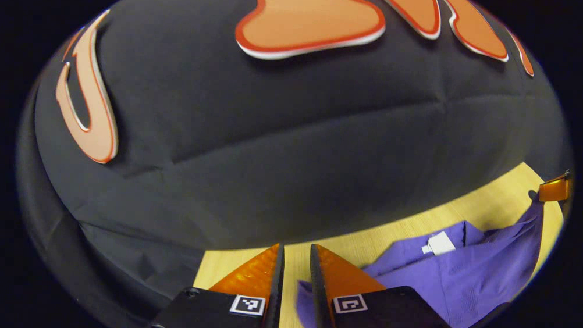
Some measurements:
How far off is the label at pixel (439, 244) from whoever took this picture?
0.256 m
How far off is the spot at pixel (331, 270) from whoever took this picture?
0.092 m
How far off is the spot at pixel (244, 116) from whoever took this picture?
0.184 m
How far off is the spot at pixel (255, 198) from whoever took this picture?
0.271 m
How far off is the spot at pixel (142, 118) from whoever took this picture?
0.172 m
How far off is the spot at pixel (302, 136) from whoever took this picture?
0.201 m
